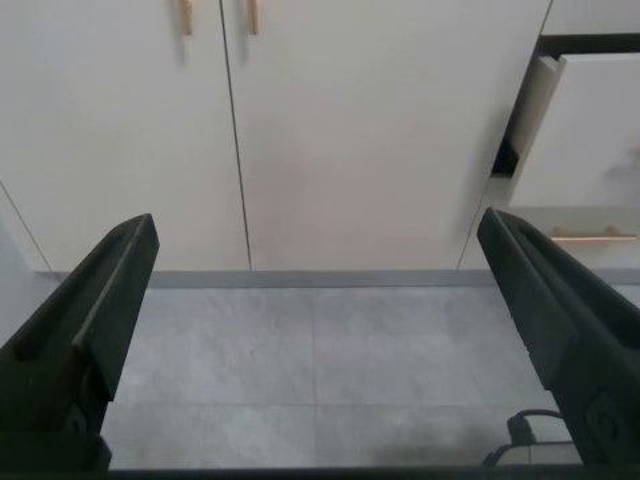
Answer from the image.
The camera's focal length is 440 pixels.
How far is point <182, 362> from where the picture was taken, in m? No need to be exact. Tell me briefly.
Approximately 0.86m.
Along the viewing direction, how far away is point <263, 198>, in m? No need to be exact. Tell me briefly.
It's 0.75m away.
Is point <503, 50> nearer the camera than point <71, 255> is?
Yep
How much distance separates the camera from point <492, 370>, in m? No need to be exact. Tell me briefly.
The depth is 0.88m.
